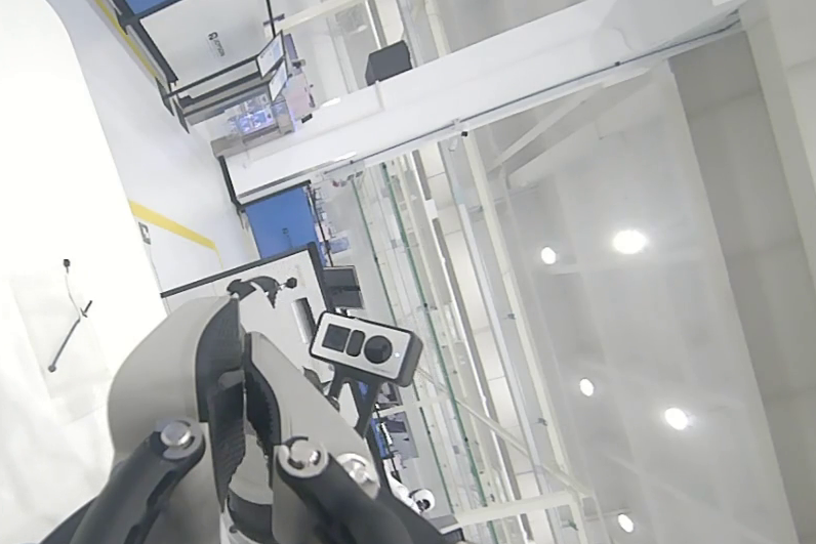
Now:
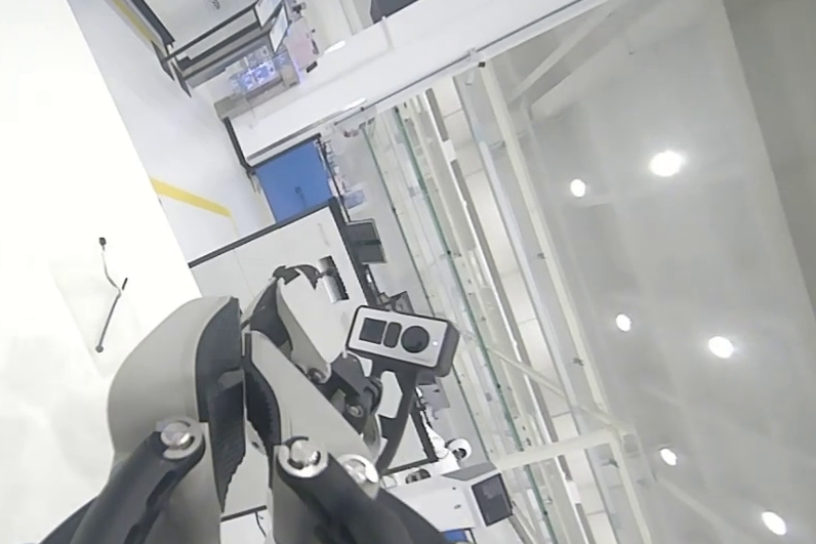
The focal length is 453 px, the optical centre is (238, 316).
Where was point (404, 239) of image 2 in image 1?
[384, 288]
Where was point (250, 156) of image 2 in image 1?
[241, 194]
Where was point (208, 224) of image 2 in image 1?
[194, 255]
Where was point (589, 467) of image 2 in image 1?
[550, 528]
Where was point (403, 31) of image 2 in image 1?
[394, 95]
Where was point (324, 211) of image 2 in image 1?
[303, 254]
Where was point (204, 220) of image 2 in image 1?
[190, 251]
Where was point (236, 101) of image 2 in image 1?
[232, 142]
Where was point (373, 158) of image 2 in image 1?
[359, 208]
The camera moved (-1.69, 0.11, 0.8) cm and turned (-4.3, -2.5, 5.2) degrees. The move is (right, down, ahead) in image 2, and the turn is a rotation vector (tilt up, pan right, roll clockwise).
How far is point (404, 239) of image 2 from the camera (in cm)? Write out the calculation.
Match in image 1: (384, 288)
Lens distortion: small
Corrected for the turn = (384, 288) rotated by (4.3, 2.5, -5.2) degrees = (403, 239)
Parallax in x = 403 - 404 = -1 px, too small to triangulate
Depth by eye ~ 427.9 cm
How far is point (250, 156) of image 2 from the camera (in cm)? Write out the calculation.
Match in image 1: (241, 194)
Lens distortion: small
Corrected for the turn = (241, 194) rotated by (4.3, 2.5, -5.2) degrees = (248, 156)
Parallax in x = 248 - 250 = -2 px, too small to triangulate
Depth by eye ~ 323.6 cm
